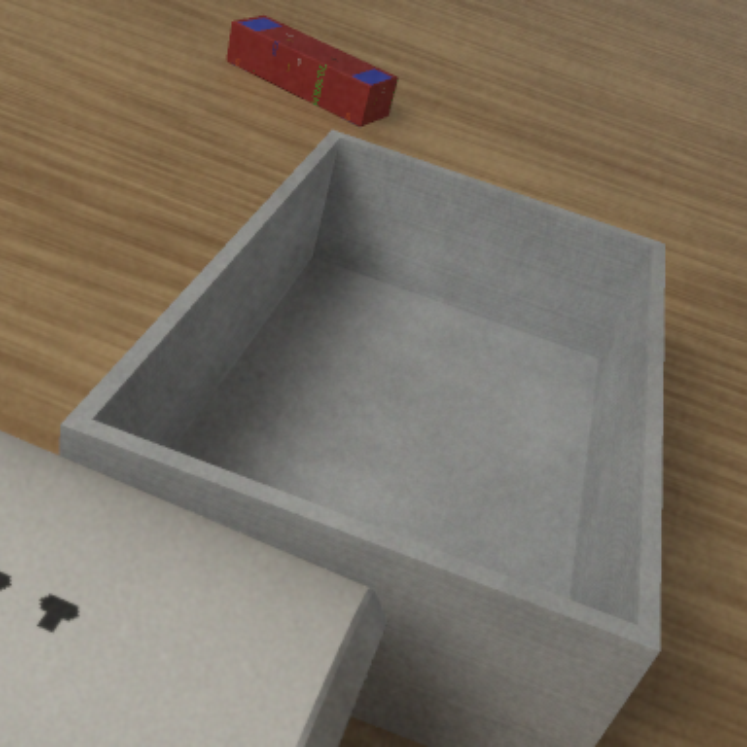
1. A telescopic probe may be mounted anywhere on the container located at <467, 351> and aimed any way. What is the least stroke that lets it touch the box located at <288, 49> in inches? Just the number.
6
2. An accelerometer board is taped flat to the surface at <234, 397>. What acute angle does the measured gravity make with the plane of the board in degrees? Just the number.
90
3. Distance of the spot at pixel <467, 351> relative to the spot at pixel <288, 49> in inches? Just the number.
9
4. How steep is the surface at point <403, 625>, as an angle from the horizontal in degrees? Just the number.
90
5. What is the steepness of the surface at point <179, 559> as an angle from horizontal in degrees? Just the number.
13
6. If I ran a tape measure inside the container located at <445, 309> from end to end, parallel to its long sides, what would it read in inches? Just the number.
7
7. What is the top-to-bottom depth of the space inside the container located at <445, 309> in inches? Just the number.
2
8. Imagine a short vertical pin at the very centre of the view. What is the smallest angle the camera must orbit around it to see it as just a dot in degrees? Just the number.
54
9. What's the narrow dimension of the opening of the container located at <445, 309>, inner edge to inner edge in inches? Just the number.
5
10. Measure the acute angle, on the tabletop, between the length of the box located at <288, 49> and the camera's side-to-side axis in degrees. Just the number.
33
